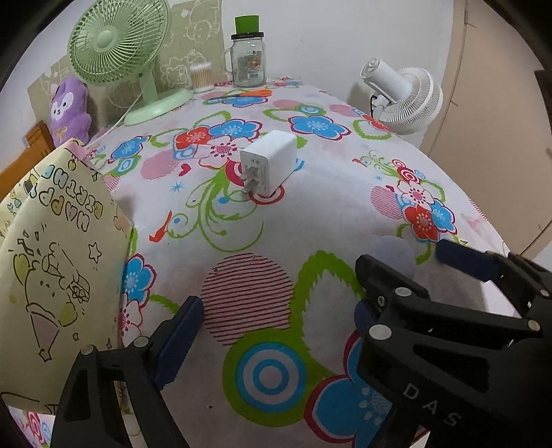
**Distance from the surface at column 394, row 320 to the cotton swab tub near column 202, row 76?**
About 22.3 inches.

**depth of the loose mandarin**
I can't tell, because I don't see any loose mandarin.

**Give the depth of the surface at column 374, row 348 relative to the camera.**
About 2.0 inches.

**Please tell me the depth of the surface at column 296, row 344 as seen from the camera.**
About 4.2 inches.

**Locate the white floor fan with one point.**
column 404, row 93

